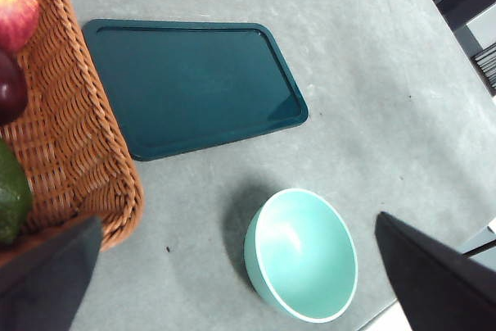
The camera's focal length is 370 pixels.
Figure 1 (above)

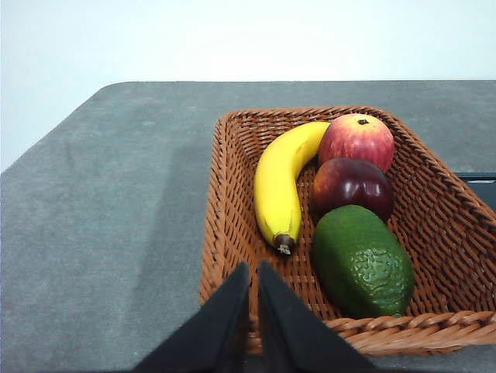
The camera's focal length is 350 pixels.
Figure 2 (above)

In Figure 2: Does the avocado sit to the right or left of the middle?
Right
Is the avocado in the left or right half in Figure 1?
Left
